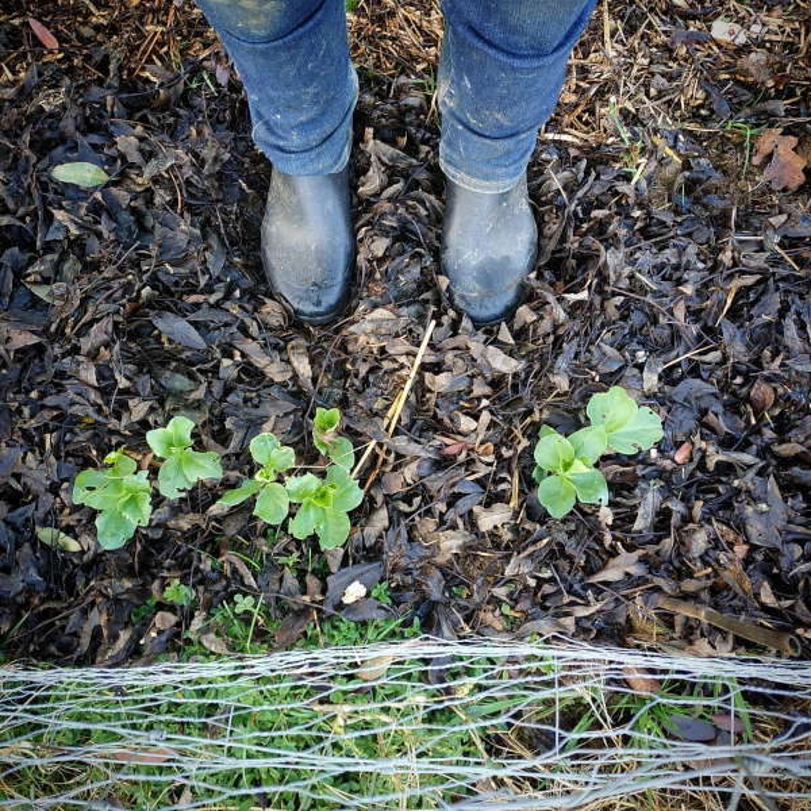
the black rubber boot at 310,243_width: 0.10 m.
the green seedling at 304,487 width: 0.15 m.
